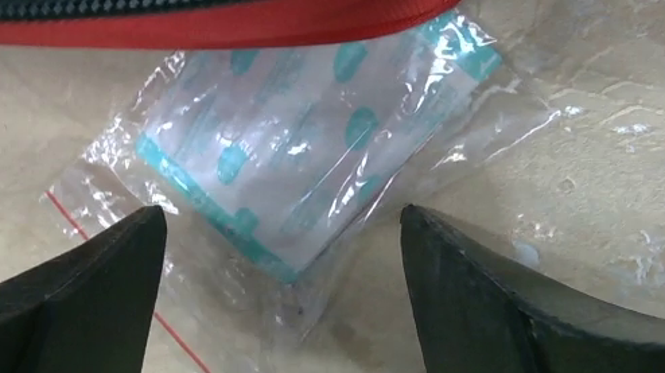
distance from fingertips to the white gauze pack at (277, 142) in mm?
23 millimetres
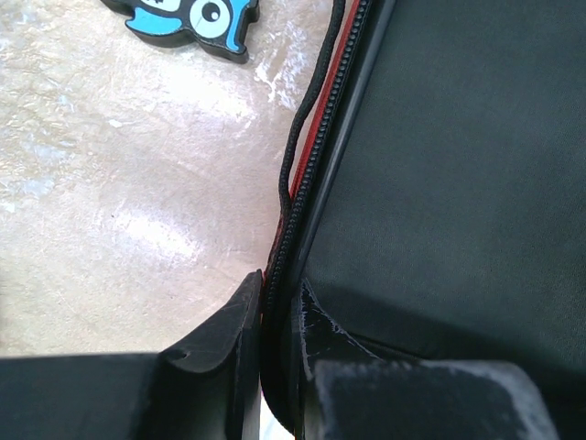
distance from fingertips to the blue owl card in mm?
123 millimetres
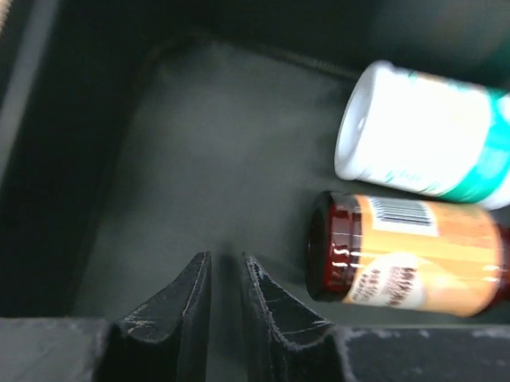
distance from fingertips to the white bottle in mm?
89 millimetres
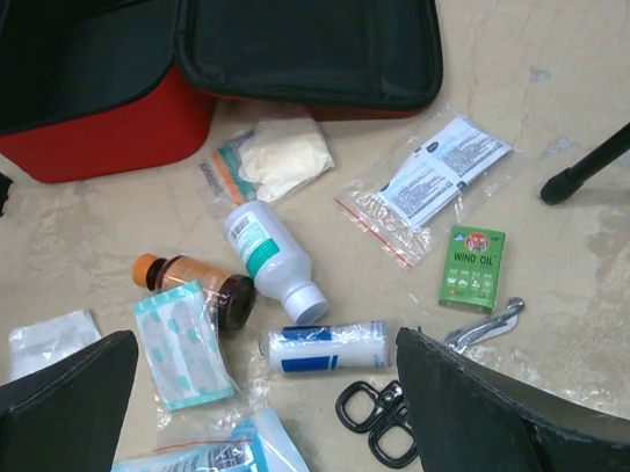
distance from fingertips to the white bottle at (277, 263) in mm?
180 millimetres
